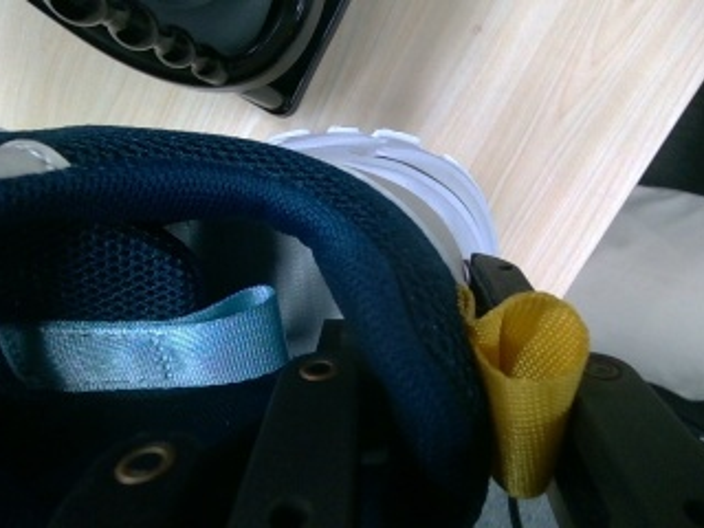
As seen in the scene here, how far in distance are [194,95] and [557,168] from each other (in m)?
0.267

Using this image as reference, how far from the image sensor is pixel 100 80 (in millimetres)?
364

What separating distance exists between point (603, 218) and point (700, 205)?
197 mm

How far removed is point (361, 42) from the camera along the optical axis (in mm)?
333

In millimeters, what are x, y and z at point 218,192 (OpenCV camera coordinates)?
(-22, -12, 82)

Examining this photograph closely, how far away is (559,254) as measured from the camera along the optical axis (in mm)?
340

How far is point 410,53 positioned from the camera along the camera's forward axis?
329 mm

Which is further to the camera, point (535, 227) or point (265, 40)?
point (535, 227)

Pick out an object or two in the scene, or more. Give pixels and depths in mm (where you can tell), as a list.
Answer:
- navy collar (361, 251): 78 mm
- light-blue strap (144, 344)

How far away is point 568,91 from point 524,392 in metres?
0.314

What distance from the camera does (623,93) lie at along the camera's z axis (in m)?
0.313

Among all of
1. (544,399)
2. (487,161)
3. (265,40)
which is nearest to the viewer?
(544,399)

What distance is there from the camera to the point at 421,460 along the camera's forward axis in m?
0.071

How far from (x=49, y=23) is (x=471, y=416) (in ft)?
1.385

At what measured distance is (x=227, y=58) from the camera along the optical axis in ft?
0.787

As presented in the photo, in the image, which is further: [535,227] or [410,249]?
[535,227]

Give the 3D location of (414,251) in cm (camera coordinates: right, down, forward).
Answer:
(1.1, -0.2, 8.0)

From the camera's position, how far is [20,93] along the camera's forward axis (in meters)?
0.373
